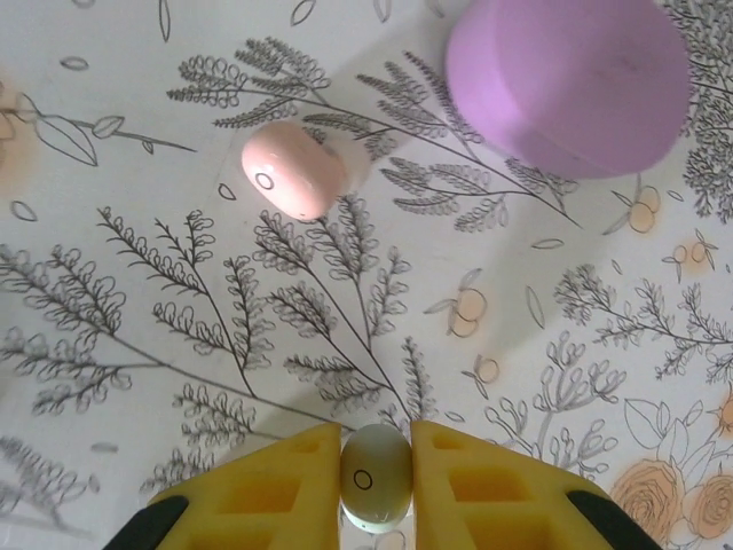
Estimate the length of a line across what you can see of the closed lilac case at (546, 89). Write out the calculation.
Actual span: about 5.8 cm
Opposite edges: (449, 89), (690, 89)
Span in pixels = 690 - 449 = 241 px
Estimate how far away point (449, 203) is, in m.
0.116
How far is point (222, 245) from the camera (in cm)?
9.8
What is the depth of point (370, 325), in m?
0.112
